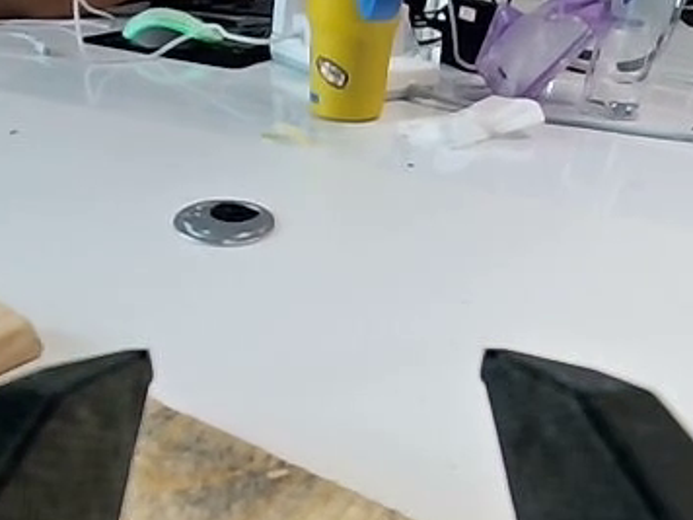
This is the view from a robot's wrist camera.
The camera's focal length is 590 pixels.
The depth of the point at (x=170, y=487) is 15.0 centimetres.
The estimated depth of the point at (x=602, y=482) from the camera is 6.5 centimetres.
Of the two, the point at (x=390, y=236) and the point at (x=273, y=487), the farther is the point at (x=390, y=236).
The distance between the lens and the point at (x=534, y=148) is 52.1 centimetres.
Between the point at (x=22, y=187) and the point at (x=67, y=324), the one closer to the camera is the point at (x=67, y=324).
